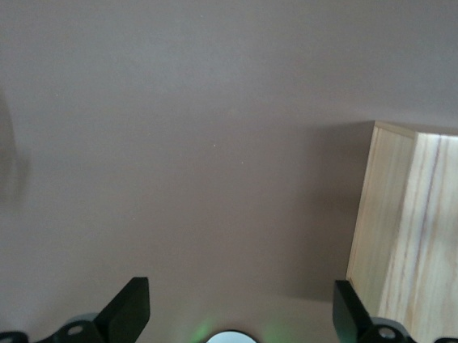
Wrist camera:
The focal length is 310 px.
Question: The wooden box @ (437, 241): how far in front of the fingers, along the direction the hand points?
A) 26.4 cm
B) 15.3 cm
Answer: A)

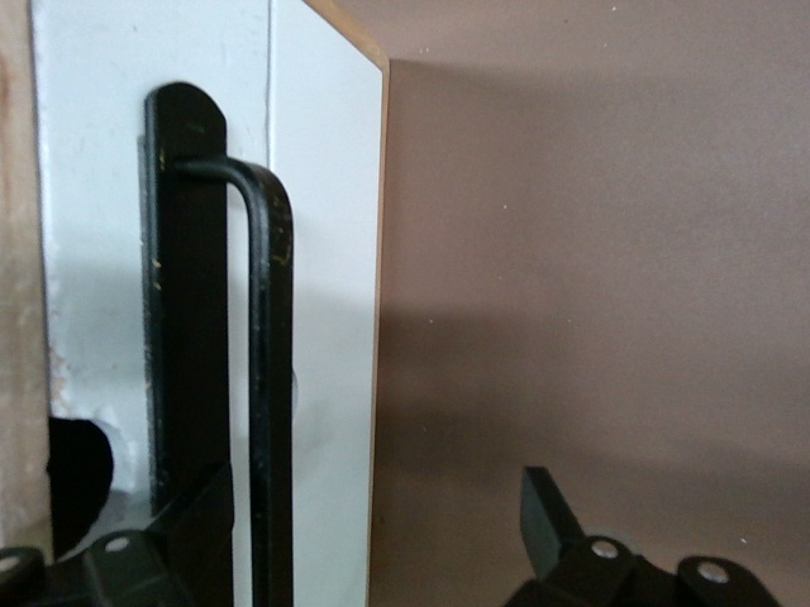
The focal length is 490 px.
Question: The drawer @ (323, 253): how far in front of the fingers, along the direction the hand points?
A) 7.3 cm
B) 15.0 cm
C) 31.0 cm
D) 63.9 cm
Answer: A)

